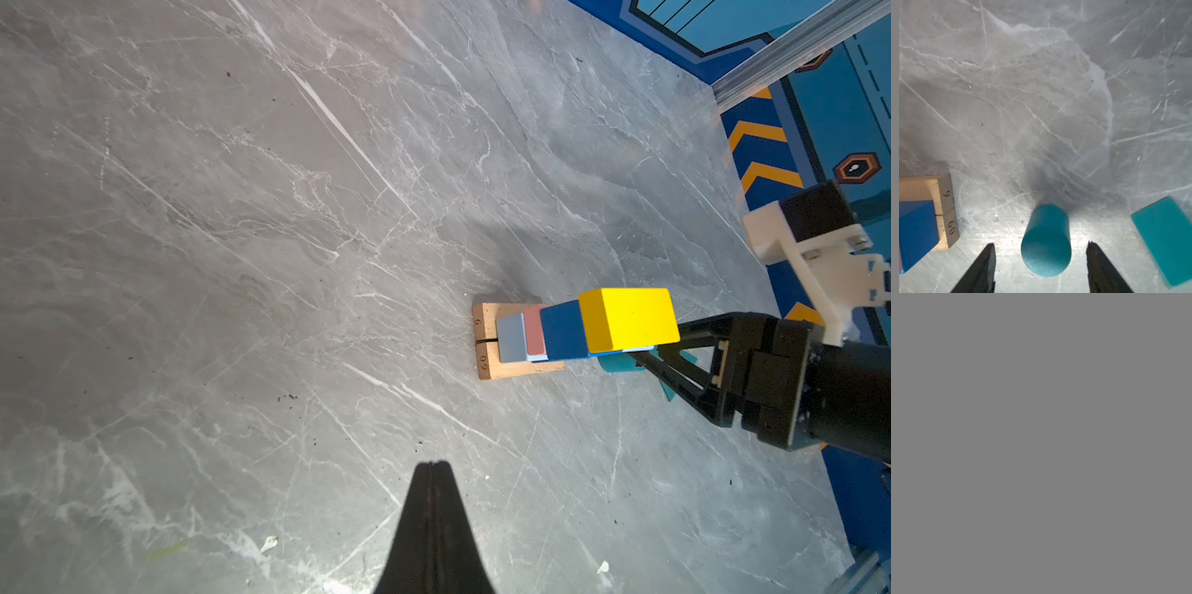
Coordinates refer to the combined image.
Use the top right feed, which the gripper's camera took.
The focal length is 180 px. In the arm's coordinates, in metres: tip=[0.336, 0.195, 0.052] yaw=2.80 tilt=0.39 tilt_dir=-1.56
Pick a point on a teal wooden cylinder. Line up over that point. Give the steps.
Teal wooden cylinder: at (1045, 242)
Going straight down, the gripper lands at: (1041, 243)
Error right in the image ~ 0.002 m
Error up in the image ~ 0.001 m
Image right, in the arm's axes = (cos(yaw), sin(yaw)) = (cos(2.80), sin(2.80)) = (-0.942, 0.335)
Image up, in the arm's axes = (-sin(yaw), cos(yaw)) = (-0.335, -0.942)
Move = error right * image right + error up * image up = 0.002 * (-0.942, 0.335) + 0.001 * (-0.335, -0.942) = (-0.002, 0.000) m
New position = tip + move = (0.336, 0.195) + (-0.002, 0.000) = (0.334, 0.195) m
Distance to move = sqrt((-0.002)**2 + 0.000**2) = 0.002 m
Lined up before the move (within 0.02 m)? 0.002 < 0.02, so yes
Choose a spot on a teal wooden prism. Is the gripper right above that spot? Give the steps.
Teal wooden prism: at (1176, 242)
Going straight down, the gripper lands at: (1041, 243)
Error right in the image ~ 0.080 m
Error up in the image ~ -0.002 m
Image right, in the arm's axes = (cos(yaw), sin(yaw)) = (cos(2.80), sin(2.80)) = (-0.942, 0.335)
Image up, in the arm's axes = (-sin(yaw), cos(yaw)) = (-0.335, -0.942)
Move = error right * image right + error up * image up = 0.080 * (-0.942, 0.335) + (-0.002) * (-0.335, -0.942) = (-0.075, 0.029) m
New position = tip + move = (0.336, 0.195) + (-0.075, 0.029) = (0.261, 0.224) m
Distance to move = sqrt((-0.075)**2 + 0.029**2) = 0.080 m
Lined up (within 0.02 m)? 0.080 >= 0.02, so no
